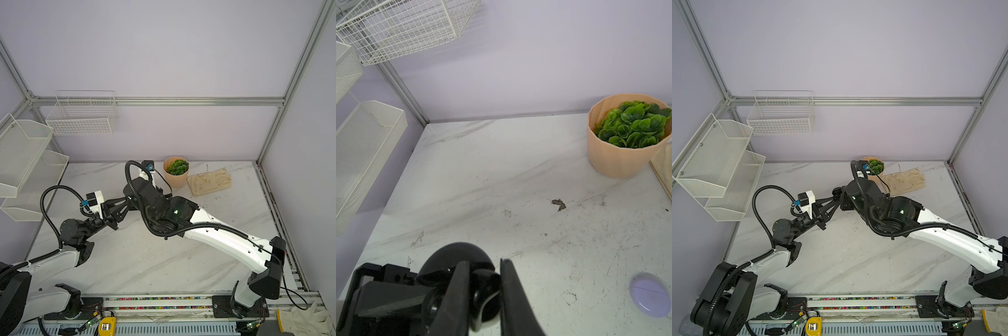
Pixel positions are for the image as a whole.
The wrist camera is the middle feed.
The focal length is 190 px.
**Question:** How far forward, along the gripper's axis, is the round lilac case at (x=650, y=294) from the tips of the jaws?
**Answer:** I'd say 0.112 m.

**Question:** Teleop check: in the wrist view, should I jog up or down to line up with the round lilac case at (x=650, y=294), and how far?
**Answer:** Jog 0.218 m down.

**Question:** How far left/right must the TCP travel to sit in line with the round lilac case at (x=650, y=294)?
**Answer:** Roughly 0.265 m right for the round lilac case at (x=650, y=294).

